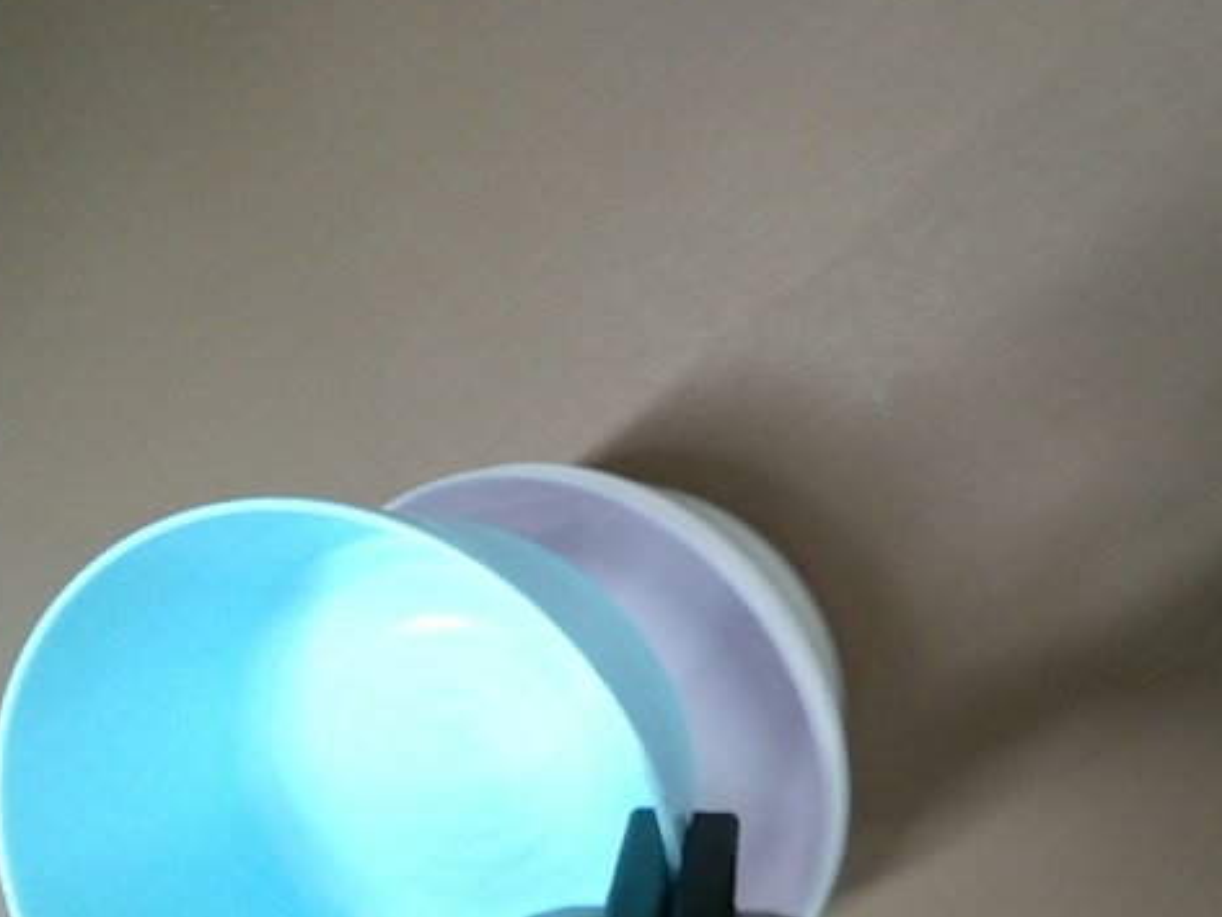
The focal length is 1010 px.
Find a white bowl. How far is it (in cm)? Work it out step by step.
Pixel: (785, 594)
Endpoints: (525, 463), (848, 824)
Size in the image = √((848 - 525)² + (824 - 463)²) = 484 px
Real size ≈ 10.7 cm
Distance from the camera = focal length × real size / size in the image = 1010 × 10.7 / 484 = 22.3 cm
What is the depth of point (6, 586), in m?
0.30
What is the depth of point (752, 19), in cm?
20.9
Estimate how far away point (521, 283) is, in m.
0.23
